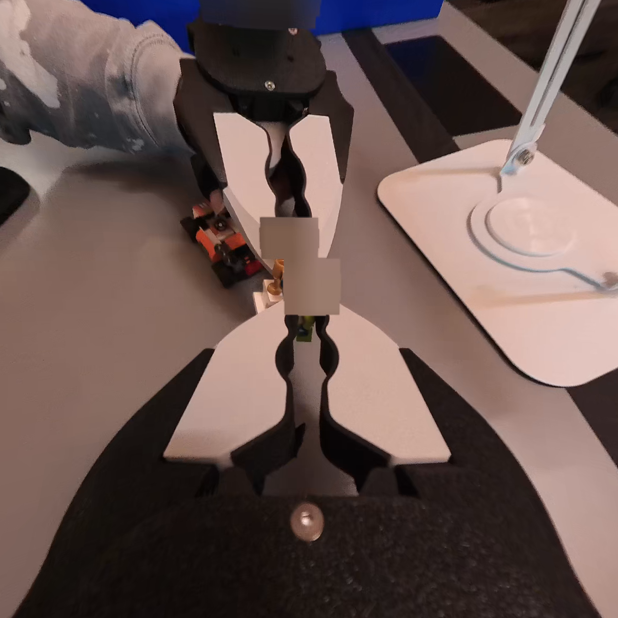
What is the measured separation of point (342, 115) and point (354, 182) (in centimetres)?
12.0

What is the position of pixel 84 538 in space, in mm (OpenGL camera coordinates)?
(-40, -41, -49)

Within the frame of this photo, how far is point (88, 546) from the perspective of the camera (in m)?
0.05

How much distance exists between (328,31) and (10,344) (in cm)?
60.3

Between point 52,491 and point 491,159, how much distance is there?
437mm

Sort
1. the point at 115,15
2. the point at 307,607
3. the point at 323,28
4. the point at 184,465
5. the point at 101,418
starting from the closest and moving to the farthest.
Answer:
the point at 307,607
the point at 184,465
the point at 101,418
the point at 115,15
the point at 323,28

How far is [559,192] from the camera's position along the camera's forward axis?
0.26 meters

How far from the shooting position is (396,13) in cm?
47.5

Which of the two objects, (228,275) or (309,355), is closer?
(309,355)

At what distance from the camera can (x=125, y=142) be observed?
0.868ft

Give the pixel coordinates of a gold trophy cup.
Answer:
(278, 274)

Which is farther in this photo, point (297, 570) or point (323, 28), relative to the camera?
point (323, 28)

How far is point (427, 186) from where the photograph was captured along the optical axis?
276 mm

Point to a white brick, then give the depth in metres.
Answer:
[263, 298], 0.153 metres

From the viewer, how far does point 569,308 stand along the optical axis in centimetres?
20.1

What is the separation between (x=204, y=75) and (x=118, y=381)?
19.7cm

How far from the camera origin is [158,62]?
0.705 feet

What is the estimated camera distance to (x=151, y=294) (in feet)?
0.78

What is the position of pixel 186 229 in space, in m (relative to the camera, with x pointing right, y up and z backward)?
(-0.111, 0.070, -0.261)
